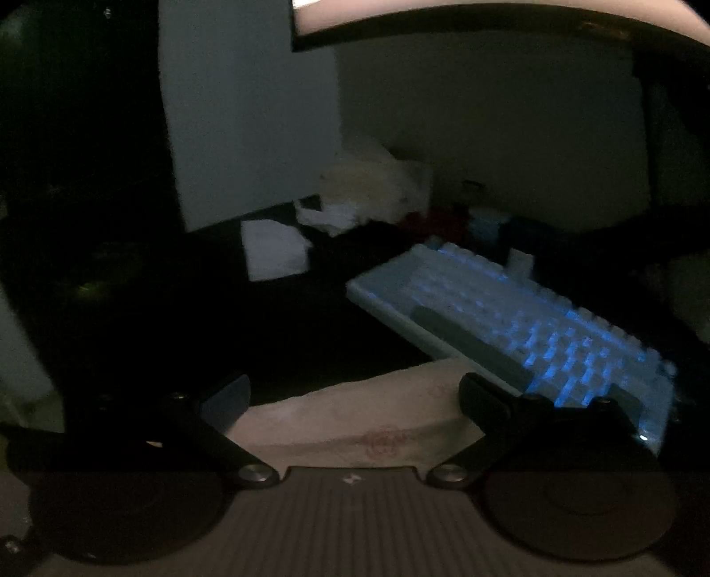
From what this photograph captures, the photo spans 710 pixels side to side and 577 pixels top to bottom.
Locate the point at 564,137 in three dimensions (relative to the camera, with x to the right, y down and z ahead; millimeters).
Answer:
(297, -231, 363)

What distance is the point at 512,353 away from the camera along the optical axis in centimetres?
24.2

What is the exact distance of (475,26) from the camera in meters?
0.18

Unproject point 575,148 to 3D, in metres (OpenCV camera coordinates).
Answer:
(0.309, -0.213, 0.357)

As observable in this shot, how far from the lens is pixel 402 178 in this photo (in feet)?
1.48

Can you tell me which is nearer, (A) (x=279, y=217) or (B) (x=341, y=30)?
(B) (x=341, y=30)

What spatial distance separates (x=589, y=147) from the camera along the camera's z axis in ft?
1.11

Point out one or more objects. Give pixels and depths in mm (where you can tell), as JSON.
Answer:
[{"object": "dark desk", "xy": [266, 333], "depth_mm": 306}, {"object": "pale keyboard", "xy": [510, 319], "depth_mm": 273}, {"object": "pale folded tissue", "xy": [355, 421]}]

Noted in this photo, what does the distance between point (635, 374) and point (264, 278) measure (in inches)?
15.66

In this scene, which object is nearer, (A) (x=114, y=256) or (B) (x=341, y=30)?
(B) (x=341, y=30)

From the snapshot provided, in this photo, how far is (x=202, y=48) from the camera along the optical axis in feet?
2.14

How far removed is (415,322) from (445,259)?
0.11 metres

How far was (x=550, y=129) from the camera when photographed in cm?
37.4

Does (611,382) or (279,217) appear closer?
(611,382)

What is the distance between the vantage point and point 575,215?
1.302 feet

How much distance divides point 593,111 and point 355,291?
0.40m

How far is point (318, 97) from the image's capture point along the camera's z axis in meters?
0.68

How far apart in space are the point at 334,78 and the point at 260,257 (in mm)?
531
